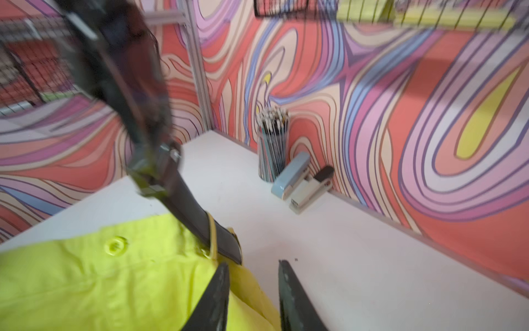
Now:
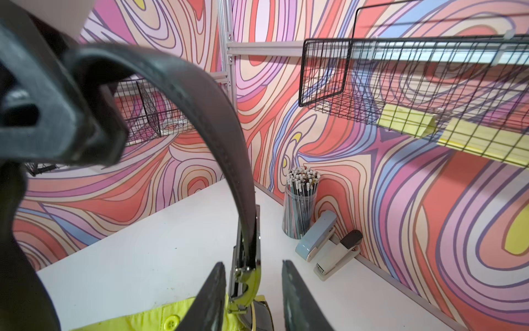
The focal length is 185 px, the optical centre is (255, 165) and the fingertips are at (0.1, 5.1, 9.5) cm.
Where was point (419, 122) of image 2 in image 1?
[376, 1]
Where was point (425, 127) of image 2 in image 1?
[382, 5]
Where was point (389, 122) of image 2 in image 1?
[349, 8]
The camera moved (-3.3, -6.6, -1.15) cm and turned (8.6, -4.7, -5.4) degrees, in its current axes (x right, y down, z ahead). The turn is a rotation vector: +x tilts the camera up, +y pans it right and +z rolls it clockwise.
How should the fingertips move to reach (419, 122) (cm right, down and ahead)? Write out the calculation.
Match in image 1: (376, 1)
Lens distortion: small, but non-square pixels can throw off triangulation
Depth by eye ≈ 20.2 cm
Right of the camera ≈ 18.0 cm
Down from the camera ≈ -4.4 cm
Offset = (right, down, depth) − fingertips = (18.0, -4.4, 20.2) − (0.1, 5.1, 9.5) = (17.9, -9.5, 10.7) cm
Would closing now pinch that exact spot? no
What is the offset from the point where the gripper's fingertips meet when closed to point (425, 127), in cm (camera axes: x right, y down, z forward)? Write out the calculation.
Match in image 1: (382, 5)
Lens distortion: small, but non-square pixels can throw off triangulation
Depth by eye ≈ 19.9 cm
Right of the camera ≈ 18.3 cm
Down from the camera ≈ -3.8 cm
Offset = (right, down, depth) − fingertips = (18.3, -3.8, 19.9) − (0.1, 5.1, 9.5) = (18.2, -8.9, 10.4) cm
Would closing now pinch that exact spot? no
